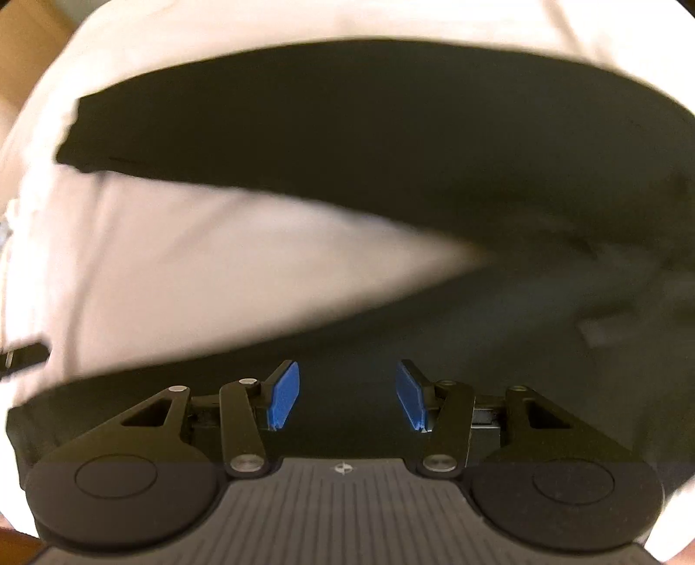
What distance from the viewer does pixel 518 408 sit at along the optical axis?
0.076 meters

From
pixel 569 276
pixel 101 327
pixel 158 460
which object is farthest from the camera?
pixel 101 327

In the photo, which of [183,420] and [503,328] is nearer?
[183,420]

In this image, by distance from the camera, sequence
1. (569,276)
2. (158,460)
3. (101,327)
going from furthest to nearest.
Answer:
(101,327) > (569,276) > (158,460)

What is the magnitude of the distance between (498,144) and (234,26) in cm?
40.1

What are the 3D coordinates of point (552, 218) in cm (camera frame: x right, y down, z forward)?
(15.7, -5.7, 20.7)

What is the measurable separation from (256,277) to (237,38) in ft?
1.140

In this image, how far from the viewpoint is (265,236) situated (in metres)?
0.256

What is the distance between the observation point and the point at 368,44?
0.281 meters

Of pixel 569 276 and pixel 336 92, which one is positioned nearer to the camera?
pixel 569 276

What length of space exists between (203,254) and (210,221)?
0.032 metres

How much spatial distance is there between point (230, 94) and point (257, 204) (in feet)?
0.497

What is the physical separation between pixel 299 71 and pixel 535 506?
37.6 centimetres

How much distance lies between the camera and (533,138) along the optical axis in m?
0.227

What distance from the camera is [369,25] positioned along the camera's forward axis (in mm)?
301

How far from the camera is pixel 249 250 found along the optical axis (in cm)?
25.4

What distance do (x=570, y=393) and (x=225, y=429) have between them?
213 millimetres

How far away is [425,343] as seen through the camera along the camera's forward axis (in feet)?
0.648

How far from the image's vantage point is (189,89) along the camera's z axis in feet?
0.987

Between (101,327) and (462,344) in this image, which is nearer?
(462,344)

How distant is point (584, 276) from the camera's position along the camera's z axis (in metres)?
0.191

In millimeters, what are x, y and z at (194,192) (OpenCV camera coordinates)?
(-146, -97, 277)

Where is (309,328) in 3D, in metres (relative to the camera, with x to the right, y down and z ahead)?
(-0.024, 0.023, 0.212)
